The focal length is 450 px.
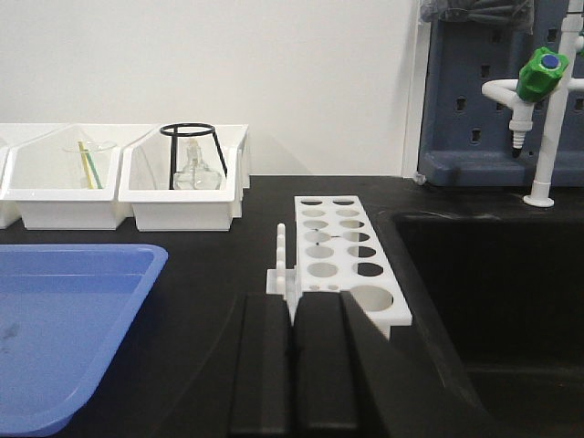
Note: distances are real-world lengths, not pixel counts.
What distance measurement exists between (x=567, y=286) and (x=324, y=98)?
498 millimetres

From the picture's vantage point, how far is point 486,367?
0.75 metres

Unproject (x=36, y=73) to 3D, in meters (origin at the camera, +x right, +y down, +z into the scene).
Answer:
(-0.461, -0.242, 0.829)

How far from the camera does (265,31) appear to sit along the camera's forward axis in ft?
2.59

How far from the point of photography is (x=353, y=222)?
1.404ft

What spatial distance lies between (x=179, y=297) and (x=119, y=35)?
0.54 metres

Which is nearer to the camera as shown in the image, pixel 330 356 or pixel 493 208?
pixel 330 356

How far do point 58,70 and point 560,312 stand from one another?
93.9 cm

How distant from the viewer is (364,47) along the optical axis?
2.608 feet

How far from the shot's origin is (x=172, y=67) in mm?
816

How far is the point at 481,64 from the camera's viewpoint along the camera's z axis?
770 mm

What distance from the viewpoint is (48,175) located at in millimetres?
687

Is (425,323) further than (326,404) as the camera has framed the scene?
Yes

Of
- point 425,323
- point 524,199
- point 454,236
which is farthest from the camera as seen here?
point 524,199

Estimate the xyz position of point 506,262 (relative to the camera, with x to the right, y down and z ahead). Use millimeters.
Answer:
(324, 83, 695)

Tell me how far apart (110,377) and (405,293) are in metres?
0.29

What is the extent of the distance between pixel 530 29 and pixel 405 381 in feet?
2.53

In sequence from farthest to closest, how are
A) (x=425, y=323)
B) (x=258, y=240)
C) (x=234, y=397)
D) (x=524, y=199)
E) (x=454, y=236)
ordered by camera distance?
(x=524, y=199) → (x=454, y=236) → (x=258, y=240) → (x=425, y=323) → (x=234, y=397)

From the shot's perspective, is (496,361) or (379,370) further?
(496,361)

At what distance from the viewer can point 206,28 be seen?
791 mm

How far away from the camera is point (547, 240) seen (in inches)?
26.78

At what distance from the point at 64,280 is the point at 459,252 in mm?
537

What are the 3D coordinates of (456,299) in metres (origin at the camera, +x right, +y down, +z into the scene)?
(0.258, 0.145, 0.720)
